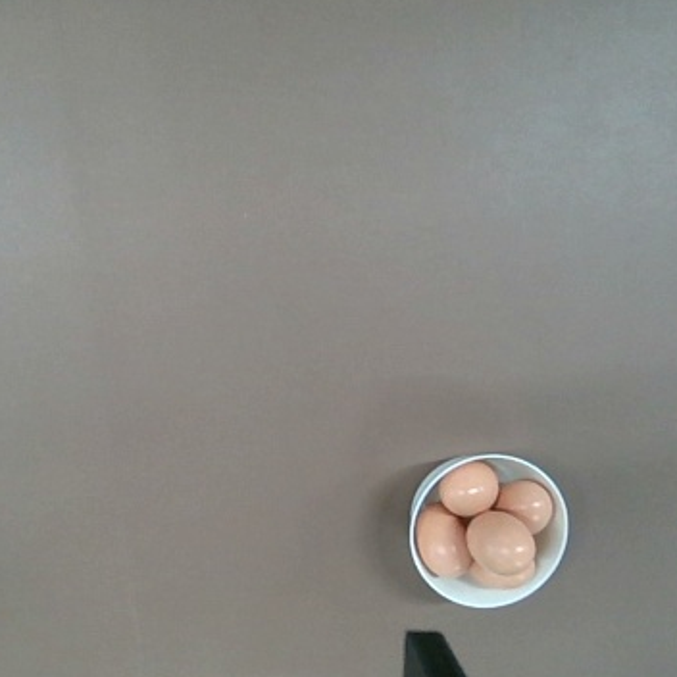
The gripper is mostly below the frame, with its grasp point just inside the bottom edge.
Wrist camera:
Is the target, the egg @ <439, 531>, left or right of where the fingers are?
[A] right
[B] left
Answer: [A]
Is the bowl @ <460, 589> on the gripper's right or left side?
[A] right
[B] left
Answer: [A]
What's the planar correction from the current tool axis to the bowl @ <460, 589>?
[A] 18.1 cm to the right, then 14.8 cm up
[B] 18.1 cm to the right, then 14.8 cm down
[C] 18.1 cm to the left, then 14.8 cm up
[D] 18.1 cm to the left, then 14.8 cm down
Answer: [B]
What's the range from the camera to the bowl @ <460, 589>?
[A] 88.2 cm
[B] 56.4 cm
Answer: [B]
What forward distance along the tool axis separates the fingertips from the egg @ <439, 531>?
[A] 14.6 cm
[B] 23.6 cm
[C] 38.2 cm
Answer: [C]
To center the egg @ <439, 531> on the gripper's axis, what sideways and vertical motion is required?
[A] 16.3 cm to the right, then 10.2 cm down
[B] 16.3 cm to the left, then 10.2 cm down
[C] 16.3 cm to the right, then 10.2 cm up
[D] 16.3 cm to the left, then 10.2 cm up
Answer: [A]
